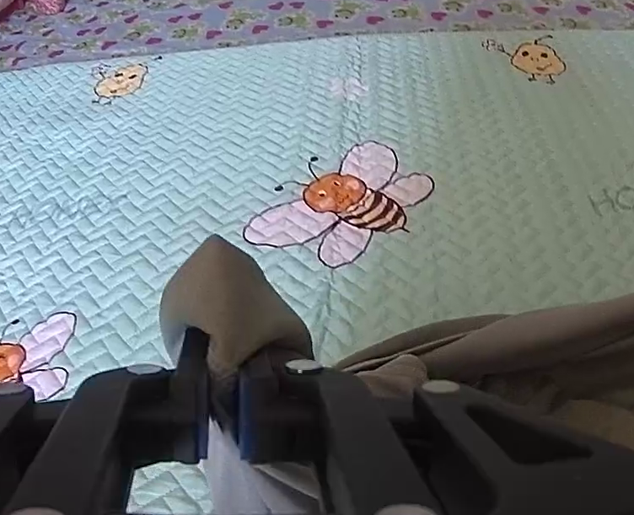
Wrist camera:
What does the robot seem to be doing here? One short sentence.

It seems to be handling a piece of brown cloth on a quilted surface.

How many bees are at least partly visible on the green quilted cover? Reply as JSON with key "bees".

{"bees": 2}

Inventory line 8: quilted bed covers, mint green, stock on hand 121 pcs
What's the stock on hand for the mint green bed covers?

121 pcs

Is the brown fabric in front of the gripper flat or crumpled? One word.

Crumpled

which one is more distant the spot at pixel (505, 281) or the spot at pixel (199, 301)

It would be the spot at pixel (505, 281).

is the spot at pixel (111, 25) more distant from the lens than the bee-print quilt @ (147, 158)

yes

Tell me if the spot at pixel (295, 272) is beyond 13 inches from the camera.

yes

